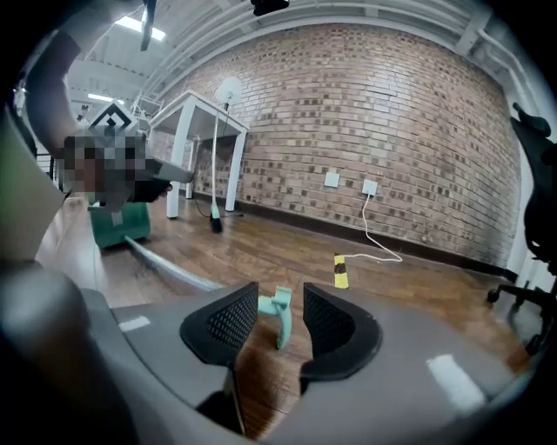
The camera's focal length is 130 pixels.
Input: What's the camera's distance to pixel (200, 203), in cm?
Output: 121.3
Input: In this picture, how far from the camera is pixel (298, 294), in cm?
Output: 29.8
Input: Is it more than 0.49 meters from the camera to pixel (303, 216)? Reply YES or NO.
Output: YES.
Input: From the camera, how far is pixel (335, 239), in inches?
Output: 32.4
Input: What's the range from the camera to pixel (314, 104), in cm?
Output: 78.7
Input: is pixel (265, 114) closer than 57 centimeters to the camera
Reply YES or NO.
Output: NO.
